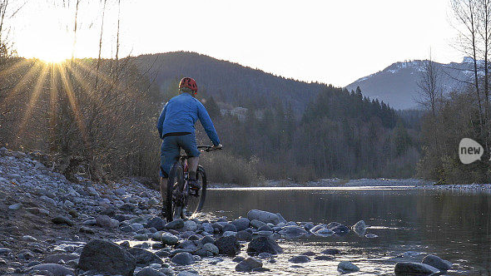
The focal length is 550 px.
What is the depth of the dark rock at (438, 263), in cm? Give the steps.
Opposite edges: (424, 257), (451, 268)
Actual size ~ 31.8 cm
Apparent size = sqrt((451 - 424)**2 + (268 - 257)**2) = 29 px
Depth = focal length * actual size / apparent size = 550 * 31.8 / 29 = 603.1 cm
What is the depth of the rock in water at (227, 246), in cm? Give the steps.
Opposite edges: (214, 244), (240, 244)
Actual size ~ 35.0 cm
Apparent size = 240 - 214 = 26 px
Depth = focal length * actual size / apparent size = 550 * 35.0 / 26 = 740.4 cm
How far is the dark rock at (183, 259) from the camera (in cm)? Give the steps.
Opposite edges: (170, 259), (195, 259)
Actual size ~ 28.4 cm
Apparent size = 195 - 170 = 25 px
Depth = focal length * actual size / apparent size = 550 * 28.4 / 25 = 624.8 cm
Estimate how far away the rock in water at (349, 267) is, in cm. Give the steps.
Opposite edges: (337, 268), (359, 268)
Actual size ~ 23.9 cm
Apparent size = 359 - 337 = 22 px
Depth = focal length * actual size / apparent size = 550 * 23.9 / 22 = 597.5 cm
